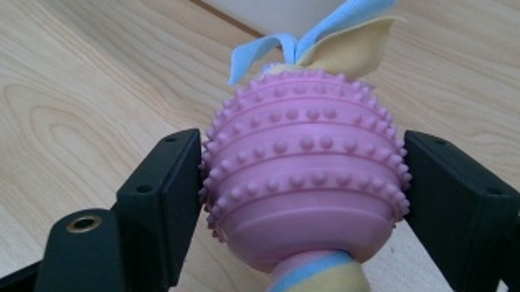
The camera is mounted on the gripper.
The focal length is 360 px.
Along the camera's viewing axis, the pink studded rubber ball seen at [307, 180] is 7.6 centimeters out.
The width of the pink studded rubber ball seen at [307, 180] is 4.8 centimeters.
